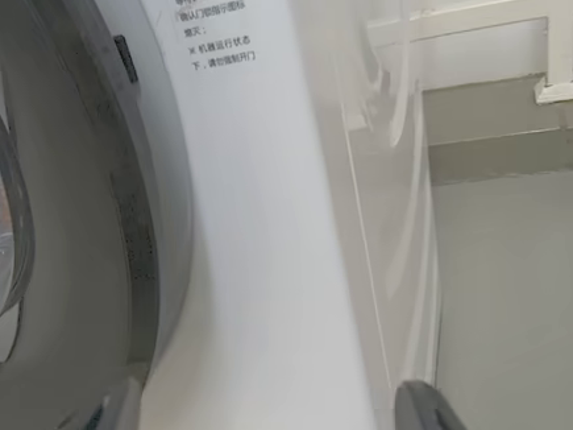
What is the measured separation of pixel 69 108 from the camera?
25.1cm

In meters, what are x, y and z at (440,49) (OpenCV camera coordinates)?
(0.237, -0.253, 1.046)

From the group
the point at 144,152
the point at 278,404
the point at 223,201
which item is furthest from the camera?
the point at 278,404

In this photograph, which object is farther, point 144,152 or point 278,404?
point 278,404

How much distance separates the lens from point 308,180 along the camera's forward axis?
0.293 m

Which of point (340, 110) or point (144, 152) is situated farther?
point (340, 110)

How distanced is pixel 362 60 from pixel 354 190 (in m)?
0.083

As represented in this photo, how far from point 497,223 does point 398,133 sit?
46.5cm

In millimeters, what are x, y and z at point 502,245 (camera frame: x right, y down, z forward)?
(280, 42, 856)

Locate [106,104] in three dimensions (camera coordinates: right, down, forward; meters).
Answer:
(-0.070, -0.042, 0.249)

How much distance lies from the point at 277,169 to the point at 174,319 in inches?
3.74

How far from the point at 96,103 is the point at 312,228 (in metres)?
0.113

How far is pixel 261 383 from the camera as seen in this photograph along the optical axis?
1.184 ft

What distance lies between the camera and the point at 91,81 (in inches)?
9.66

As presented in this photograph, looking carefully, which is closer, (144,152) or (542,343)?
(144,152)

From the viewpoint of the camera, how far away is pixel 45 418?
0.355 meters

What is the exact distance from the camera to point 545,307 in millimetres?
730

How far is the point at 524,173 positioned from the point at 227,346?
2.401 ft

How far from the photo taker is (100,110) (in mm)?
250

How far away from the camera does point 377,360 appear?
36.8cm

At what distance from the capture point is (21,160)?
0.271 metres

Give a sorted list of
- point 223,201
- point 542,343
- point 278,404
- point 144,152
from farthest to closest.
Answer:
point 542,343
point 278,404
point 223,201
point 144,152

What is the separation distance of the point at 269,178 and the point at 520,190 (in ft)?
2.470
